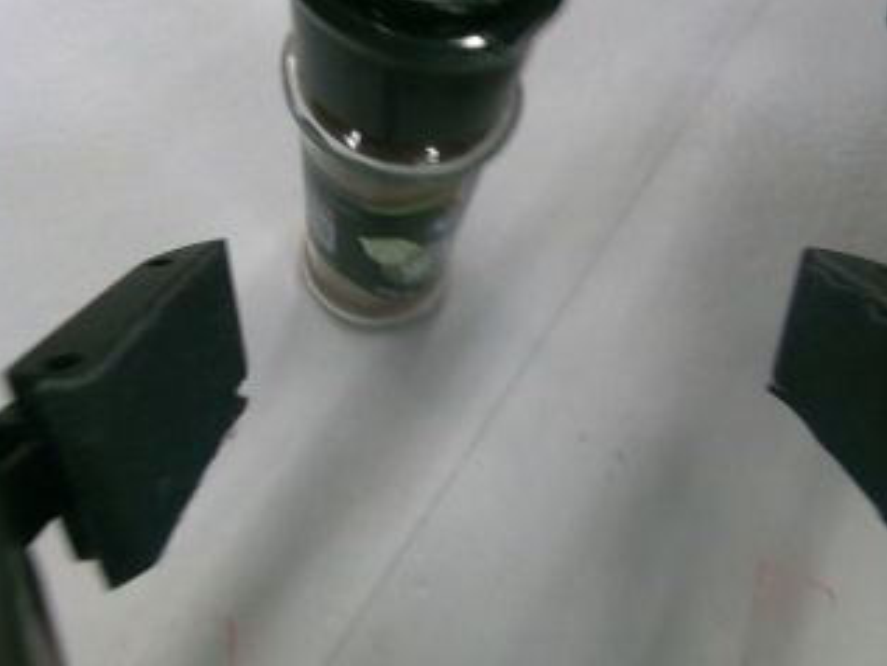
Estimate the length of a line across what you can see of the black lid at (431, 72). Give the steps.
Real size ≈ 3.2 cm
Edges: (300, 72), (516, 72)
Size in the image = 516 - 300 = 216 px
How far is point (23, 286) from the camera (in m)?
0.154
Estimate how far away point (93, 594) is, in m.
0.134
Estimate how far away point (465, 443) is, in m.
0.164
